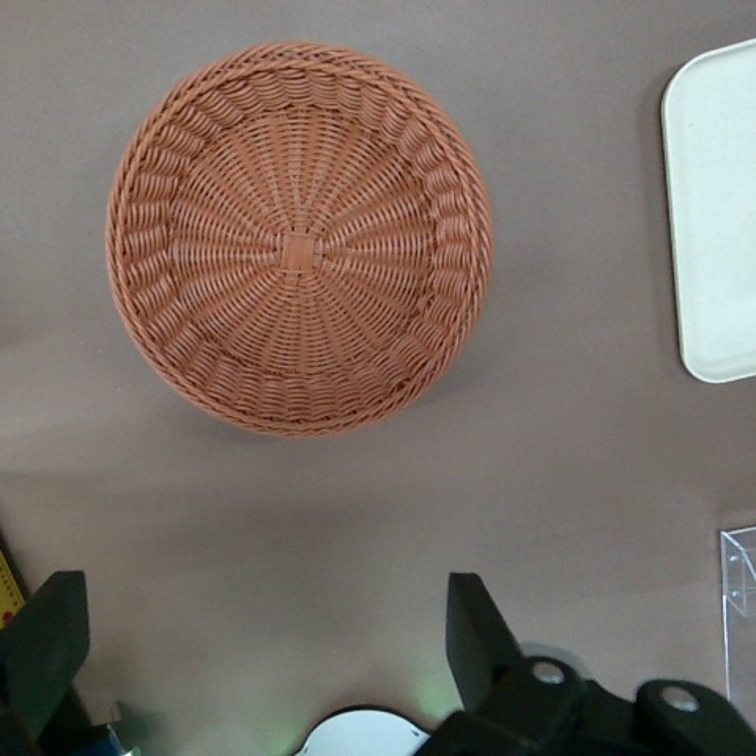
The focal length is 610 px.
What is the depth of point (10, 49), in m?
0.469
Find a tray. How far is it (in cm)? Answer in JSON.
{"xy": [747, 219], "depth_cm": 49.2}
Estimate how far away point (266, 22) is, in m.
0.457
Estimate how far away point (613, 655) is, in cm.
64.0
